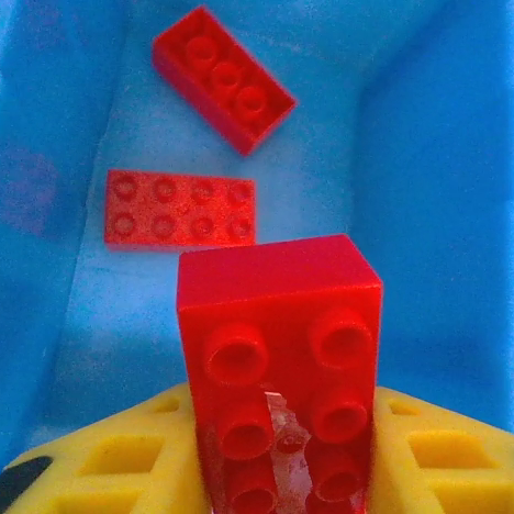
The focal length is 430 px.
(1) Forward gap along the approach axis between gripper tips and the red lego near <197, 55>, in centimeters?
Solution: 14.8
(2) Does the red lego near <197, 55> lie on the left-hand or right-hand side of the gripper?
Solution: left
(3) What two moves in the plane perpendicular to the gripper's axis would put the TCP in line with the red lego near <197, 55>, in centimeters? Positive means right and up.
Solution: -4.1, 6.8
